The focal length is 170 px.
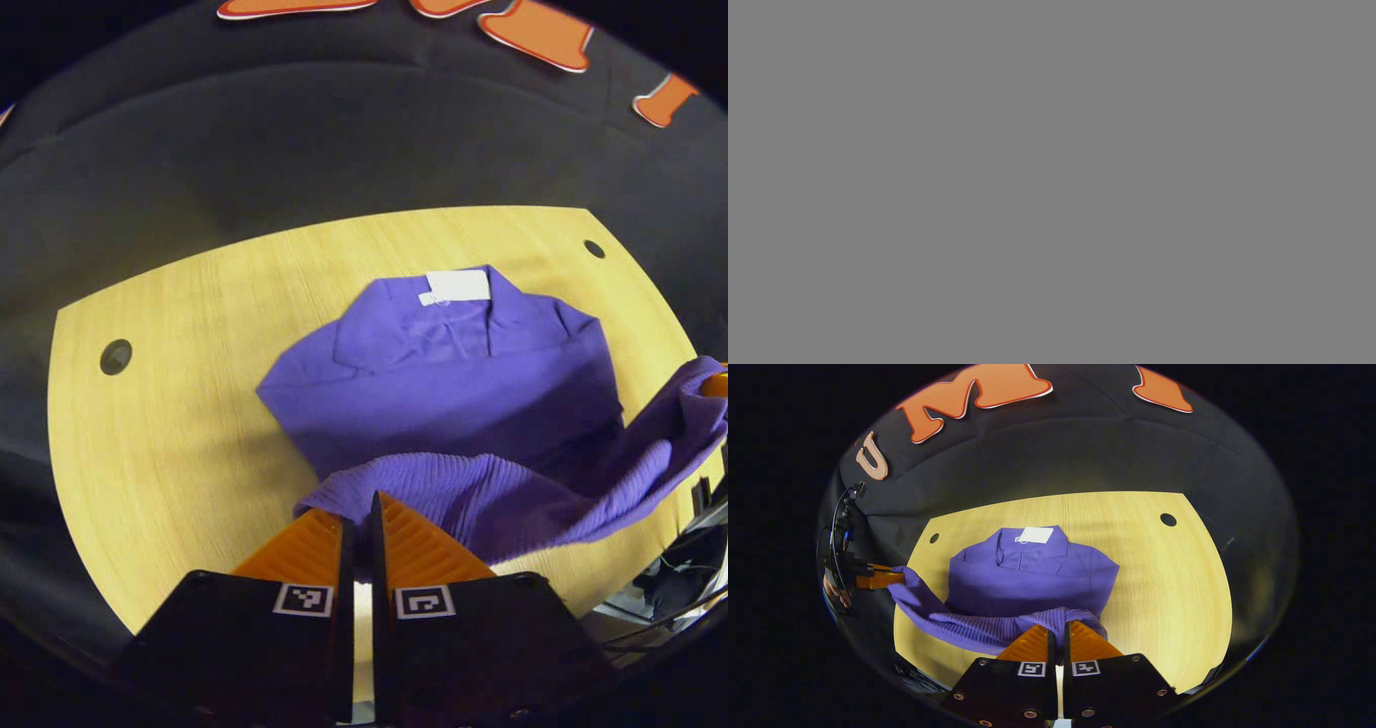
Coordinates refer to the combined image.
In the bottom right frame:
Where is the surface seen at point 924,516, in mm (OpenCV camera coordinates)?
(-591, -180, 556)

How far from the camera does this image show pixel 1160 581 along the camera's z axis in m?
0.302

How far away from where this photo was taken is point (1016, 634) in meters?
0.137

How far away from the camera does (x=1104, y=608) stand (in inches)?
11.67

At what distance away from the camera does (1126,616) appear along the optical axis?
10.93 inches

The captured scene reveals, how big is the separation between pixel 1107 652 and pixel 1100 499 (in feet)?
1.616

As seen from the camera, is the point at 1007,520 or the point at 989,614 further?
the point at 1007,520

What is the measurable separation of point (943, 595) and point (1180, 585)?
0.616 meters

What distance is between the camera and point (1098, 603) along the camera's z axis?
289mm

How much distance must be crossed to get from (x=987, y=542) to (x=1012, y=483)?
21.4 centimetres

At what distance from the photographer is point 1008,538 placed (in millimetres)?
436

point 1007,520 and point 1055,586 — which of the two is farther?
point 1007,520

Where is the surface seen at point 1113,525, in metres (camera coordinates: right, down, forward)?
(0.164, -0.083, 0.416)

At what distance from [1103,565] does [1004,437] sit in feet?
1.289

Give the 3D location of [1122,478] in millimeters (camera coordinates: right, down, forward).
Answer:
(200, -236, 391)

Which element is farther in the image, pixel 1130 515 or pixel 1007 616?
pixel 1130 515

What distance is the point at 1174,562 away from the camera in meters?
0.318

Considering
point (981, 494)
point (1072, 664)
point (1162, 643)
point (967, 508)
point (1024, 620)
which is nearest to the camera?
point (1072, 664)

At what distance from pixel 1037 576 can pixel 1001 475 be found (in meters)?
0.326

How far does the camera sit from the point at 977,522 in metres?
0.522

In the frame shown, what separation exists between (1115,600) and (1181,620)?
173 millimetres

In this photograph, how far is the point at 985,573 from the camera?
375 millimetres

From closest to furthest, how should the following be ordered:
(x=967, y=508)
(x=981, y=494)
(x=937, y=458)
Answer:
(x=937, y=458) → (x=981, y=494) → (x=967, y=508)
